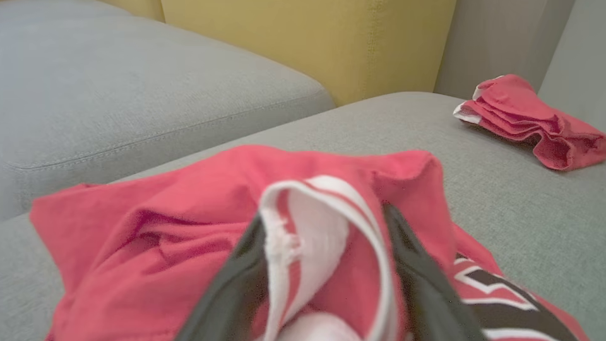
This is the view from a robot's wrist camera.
<question>quick q: the spot at pixel (x=415, y=276) farther from cam than the spot at pixel (x=358, y=17)? (Y/N)</question>
<answer>N</answer>
<question>What is the distance between the camera and the spot at pixel (x=48, y=106)? Give it in mm. Roughly is fine. Don't use digits.</question>
<answer>Four hundred sixty-eight millimetres</answer>
<question>Find the distance between the spot at pixel (x=358, y=17) and the spot at pixel (x=48, y=106). Give it in mm. Roughly is fine. Don't use digits.</question>
<answer>Five hundred thirty-four millimetres</answer>
<question>What distance is there between the spot at pixel (x=23, y=88) and the spot at pixel (x=76, y=70)? Give it in mm. Roughly is fine. Don't use digits.</question>
<answer>Eighty-seven millimetres</answer>
